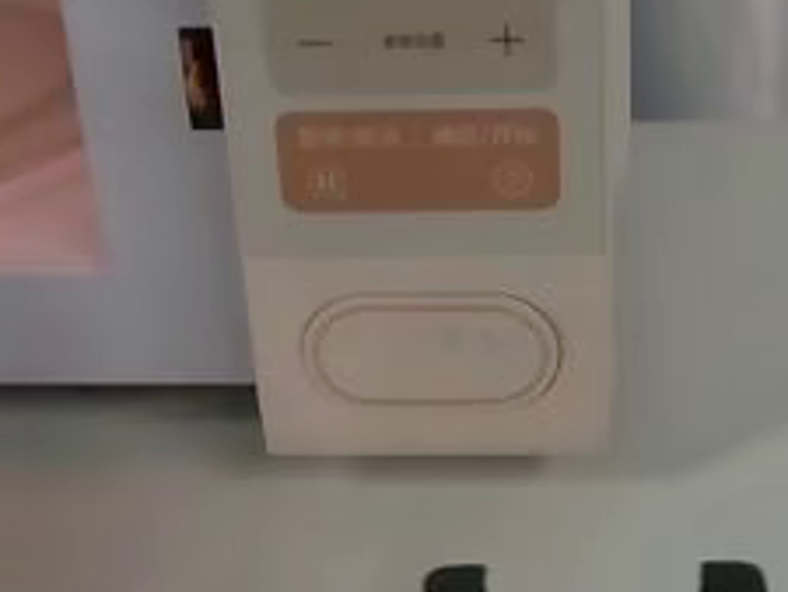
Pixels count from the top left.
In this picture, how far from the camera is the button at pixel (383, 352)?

Around 306 millimeters.

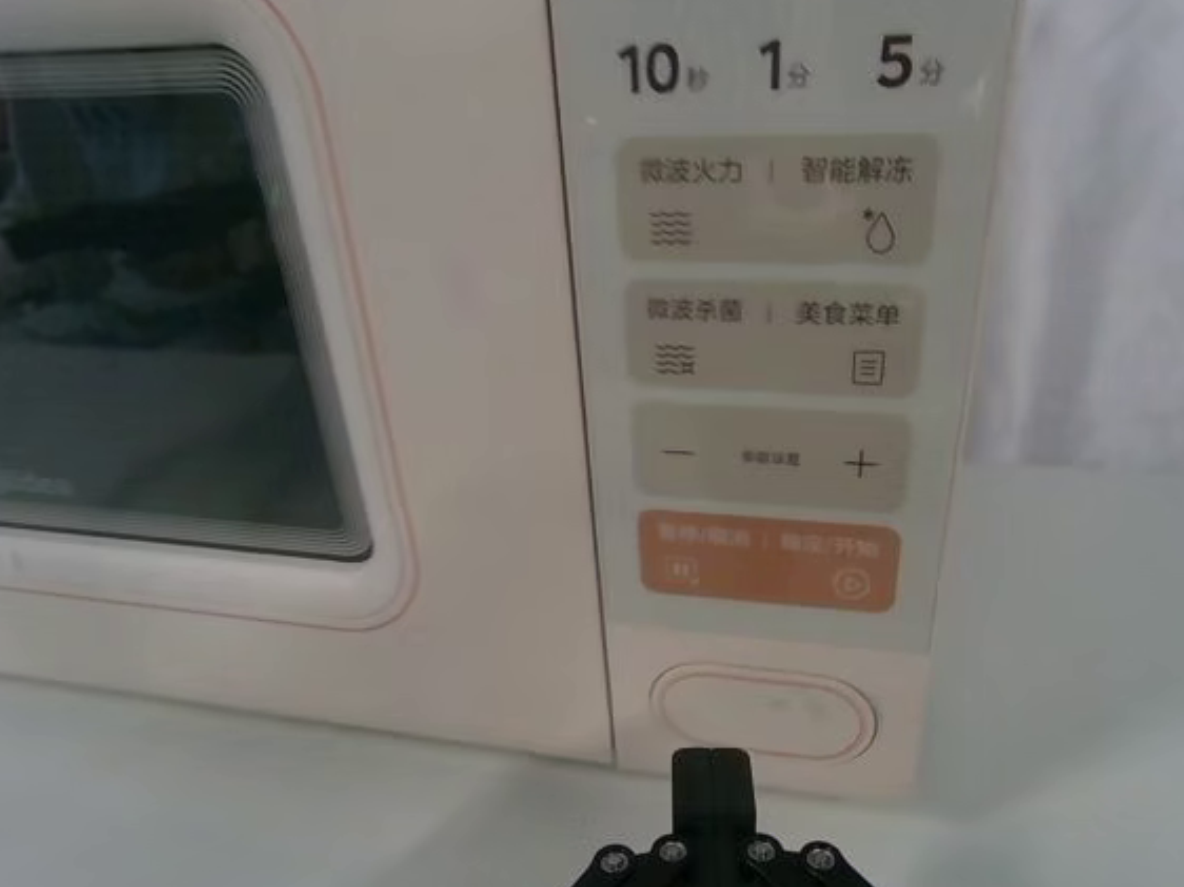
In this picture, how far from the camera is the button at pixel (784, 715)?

Around 210 millimeters.

